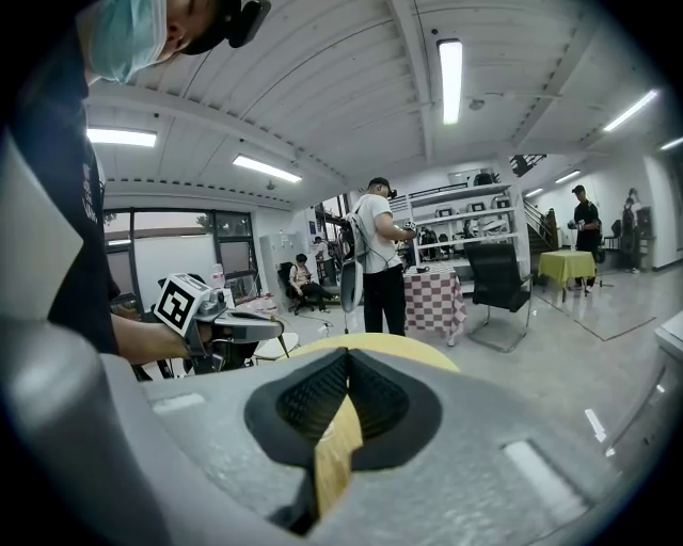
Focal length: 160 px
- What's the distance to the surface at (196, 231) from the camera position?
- I'd estimate 112.7 inches.
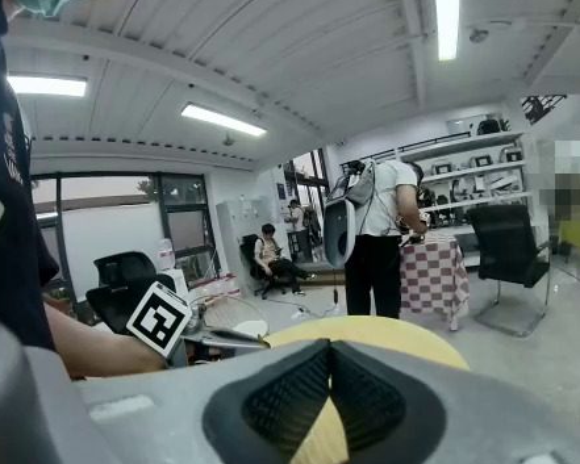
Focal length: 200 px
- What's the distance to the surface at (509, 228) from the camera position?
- I'd estimate 35.3 inches.
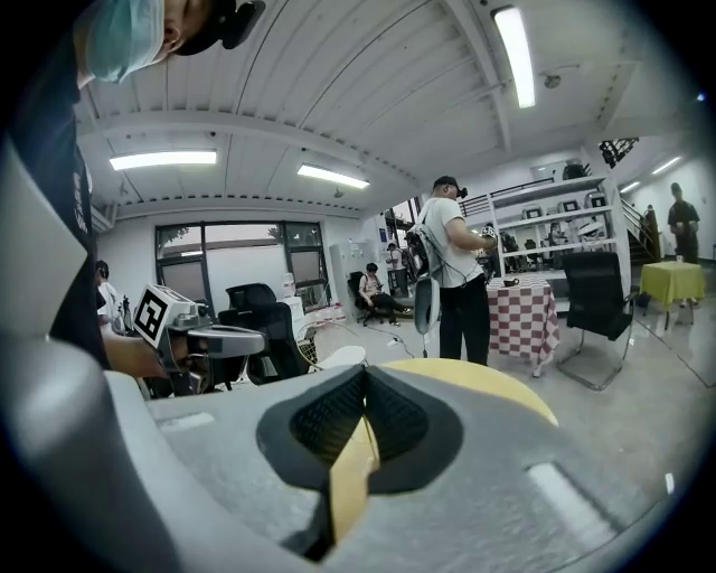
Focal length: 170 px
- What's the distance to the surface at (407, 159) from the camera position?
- I'd estimate 108.2 inches.
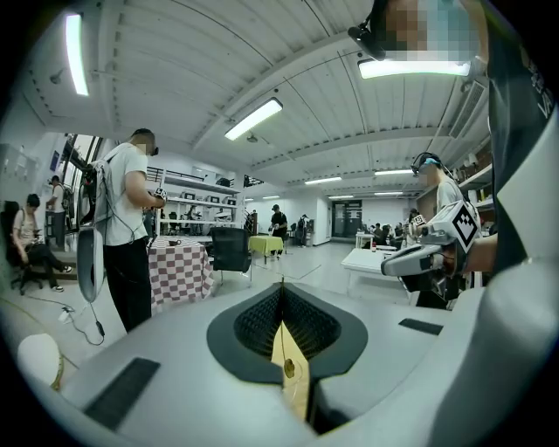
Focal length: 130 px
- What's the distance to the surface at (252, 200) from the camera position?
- I'd estimate 272.6 inches.
